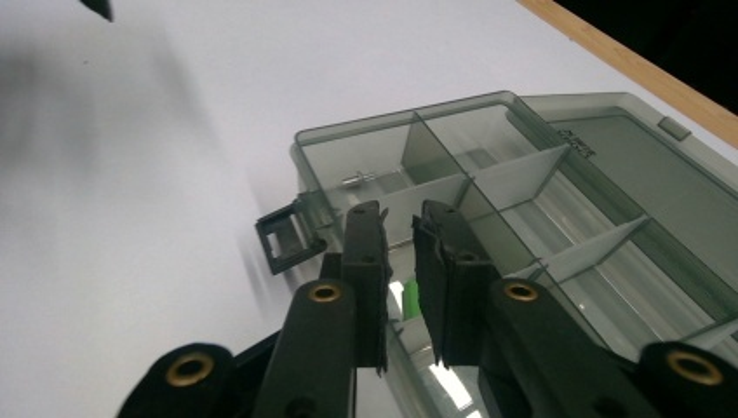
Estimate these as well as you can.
**How far into the scene is the spot at x=148, y=309, counting from the camera, in cm? A rough figure will do.**
About 16 centimetres from the camera.

**Judge whether the spot at x=267, y=56 lies more than 20 centimetres away from the camera. Reply YES or NO.**
YES.

**Which object has the greater depth, the spot at x=441, y=56 or the spot at x=538, y=171?**
That's the spot at x=441, y=56.

